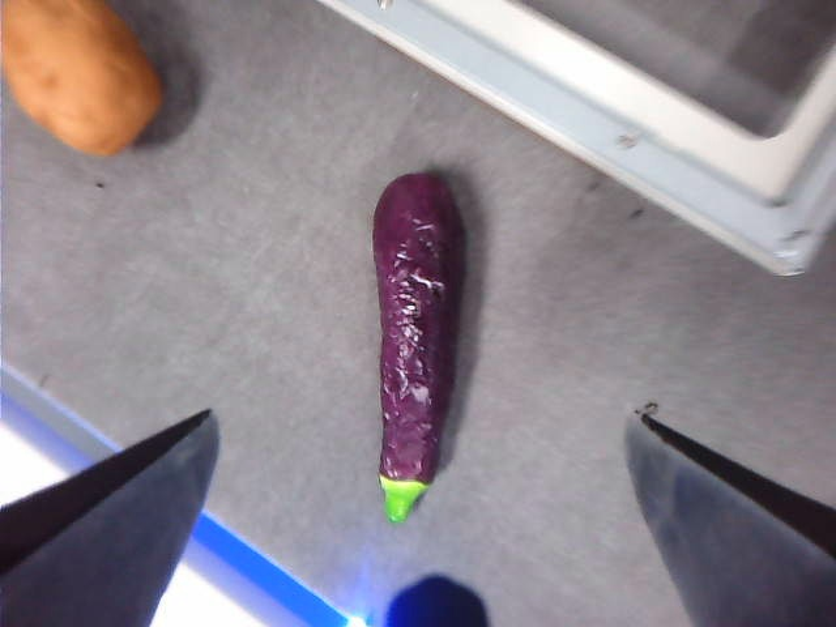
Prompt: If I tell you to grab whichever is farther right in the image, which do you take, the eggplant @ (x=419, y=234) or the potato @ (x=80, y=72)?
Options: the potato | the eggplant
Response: the eggplant

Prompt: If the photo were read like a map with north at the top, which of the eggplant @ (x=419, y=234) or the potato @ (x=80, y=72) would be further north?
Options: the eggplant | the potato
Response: the potato

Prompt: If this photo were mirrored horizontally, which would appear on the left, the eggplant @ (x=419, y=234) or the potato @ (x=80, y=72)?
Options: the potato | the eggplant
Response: the eggplant

